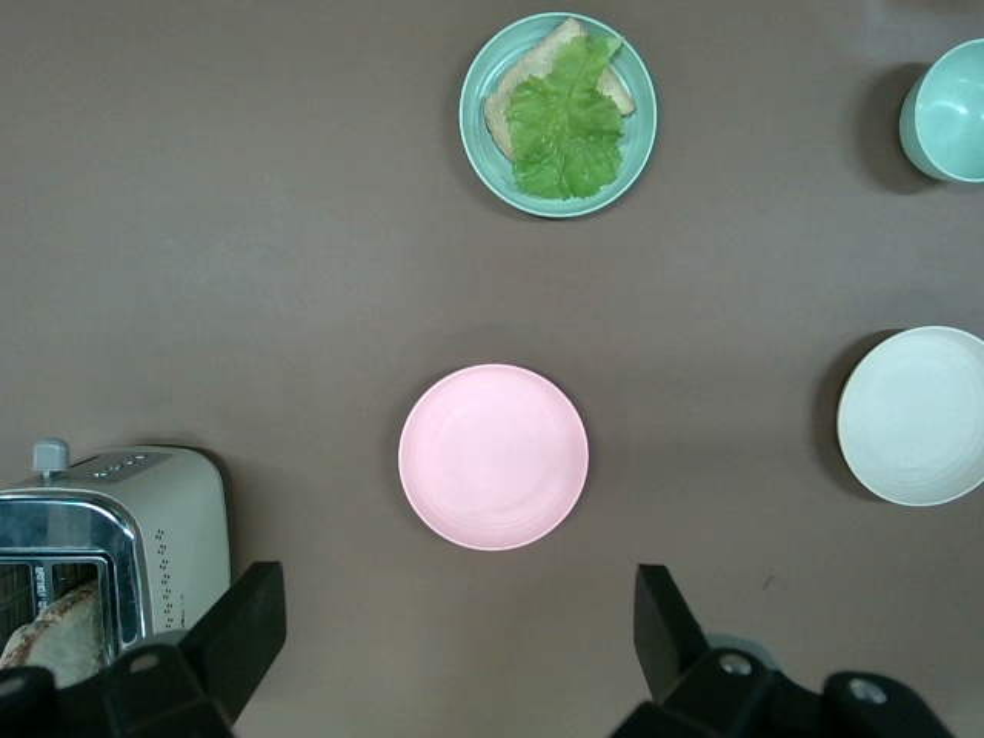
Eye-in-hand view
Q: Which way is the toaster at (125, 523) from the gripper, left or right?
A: Left.
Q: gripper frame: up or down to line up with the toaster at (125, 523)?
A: Down.
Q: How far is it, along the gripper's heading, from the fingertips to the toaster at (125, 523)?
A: 28.9 cm.
